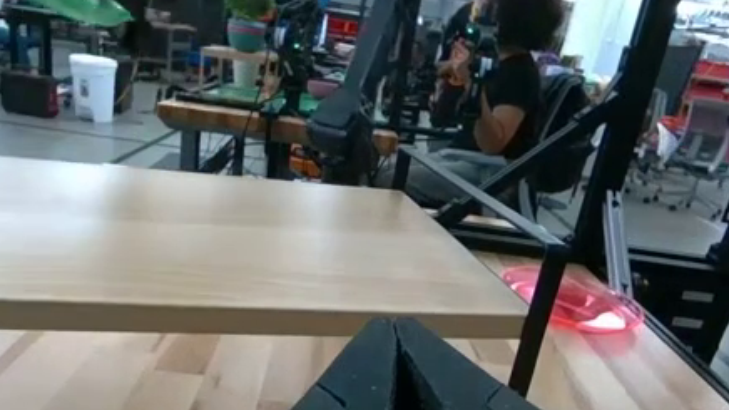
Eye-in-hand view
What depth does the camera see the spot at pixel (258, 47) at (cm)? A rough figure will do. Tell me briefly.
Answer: Close to 211 cm.
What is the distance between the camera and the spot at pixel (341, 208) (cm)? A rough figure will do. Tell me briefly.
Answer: 35 cm or so.
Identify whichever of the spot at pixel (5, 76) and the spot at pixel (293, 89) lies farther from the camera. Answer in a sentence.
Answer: The farther one is the spot at pixel (5, 76).
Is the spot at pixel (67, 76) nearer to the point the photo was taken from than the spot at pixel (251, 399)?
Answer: no
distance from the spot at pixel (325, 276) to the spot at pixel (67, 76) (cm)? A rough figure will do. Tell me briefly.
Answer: 550 cm
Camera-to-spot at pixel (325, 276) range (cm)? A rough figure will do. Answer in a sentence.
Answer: It's about 24 cm away.
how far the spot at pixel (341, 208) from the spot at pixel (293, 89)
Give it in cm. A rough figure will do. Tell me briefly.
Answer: approx 153 cm
